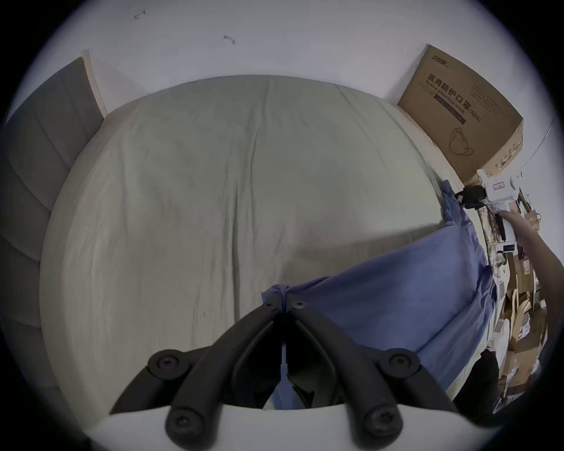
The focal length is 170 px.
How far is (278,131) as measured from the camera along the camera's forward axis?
295mm

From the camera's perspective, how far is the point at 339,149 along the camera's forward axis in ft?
0.970

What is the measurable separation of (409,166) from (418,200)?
11.8 centimetres

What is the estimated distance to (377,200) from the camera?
9.94 inches

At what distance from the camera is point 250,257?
18.3 centimetres

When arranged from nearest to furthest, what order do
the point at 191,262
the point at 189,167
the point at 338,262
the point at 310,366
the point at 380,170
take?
1. the point at 310,366
2. the point at 191,262
3. the point at 338,262
4. the point at 189,167
5. the point at 380,170

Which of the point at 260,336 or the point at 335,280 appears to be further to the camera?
the point at 335,280

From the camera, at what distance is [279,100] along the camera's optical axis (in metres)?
0.370

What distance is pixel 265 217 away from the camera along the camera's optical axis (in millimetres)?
208

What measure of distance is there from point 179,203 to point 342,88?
0.785 metres

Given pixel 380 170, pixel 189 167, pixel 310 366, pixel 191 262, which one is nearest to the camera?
pixel 310 366

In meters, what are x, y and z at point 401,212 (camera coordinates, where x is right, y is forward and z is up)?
(0.212, 0.250, 0.024)

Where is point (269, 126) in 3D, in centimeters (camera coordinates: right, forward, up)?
(-2.5, 30.1, 20.4)

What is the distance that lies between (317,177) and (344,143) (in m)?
0.137

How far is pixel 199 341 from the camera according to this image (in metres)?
0.134

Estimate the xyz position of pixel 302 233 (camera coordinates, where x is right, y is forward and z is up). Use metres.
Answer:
(0.024, 0.205, -0.009)

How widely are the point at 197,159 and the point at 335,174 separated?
0.757 feet

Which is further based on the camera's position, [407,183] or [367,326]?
[407,183]

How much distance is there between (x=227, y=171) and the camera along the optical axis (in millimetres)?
234

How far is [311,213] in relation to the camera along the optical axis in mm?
220

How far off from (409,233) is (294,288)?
221 millimetres

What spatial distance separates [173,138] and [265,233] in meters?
0.279

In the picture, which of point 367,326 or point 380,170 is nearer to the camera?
point 367,326
